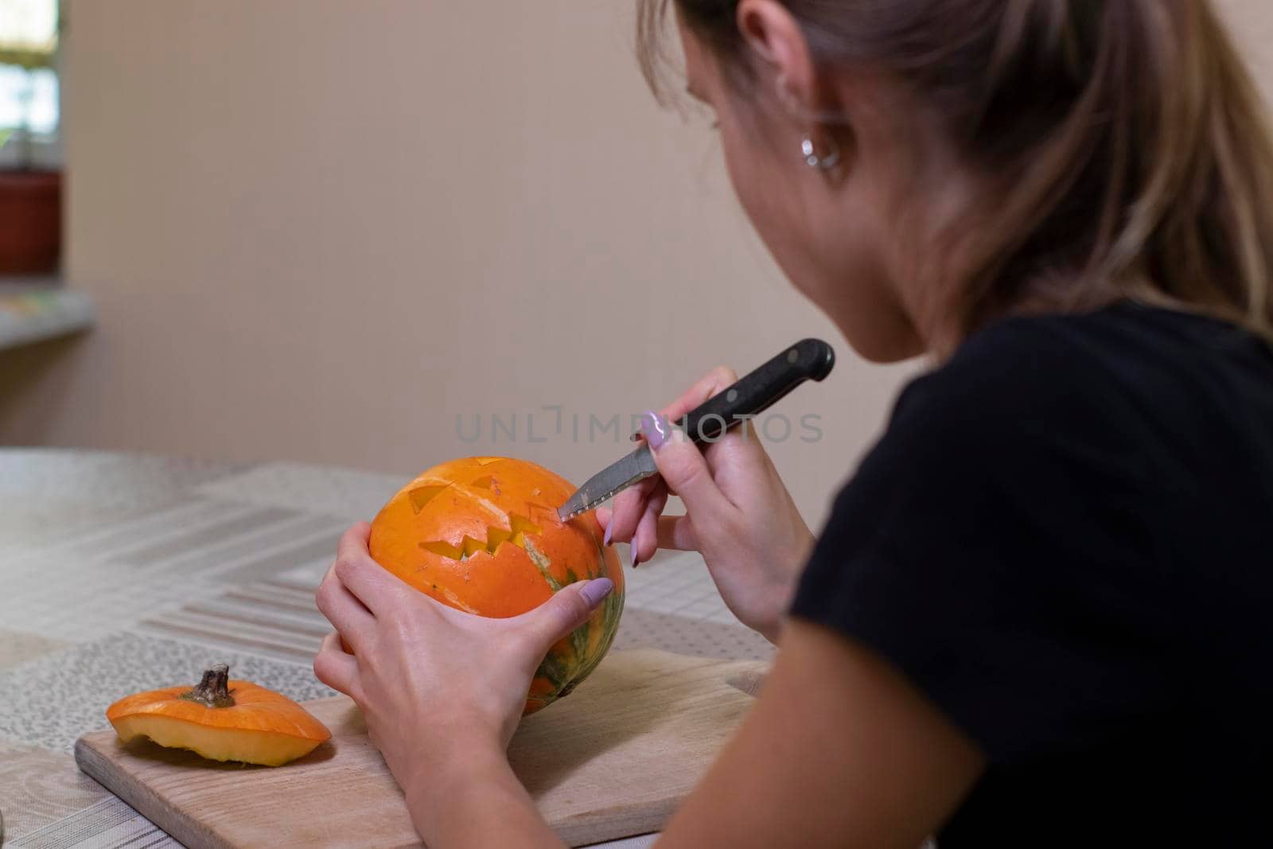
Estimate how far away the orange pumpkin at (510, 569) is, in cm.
95.9
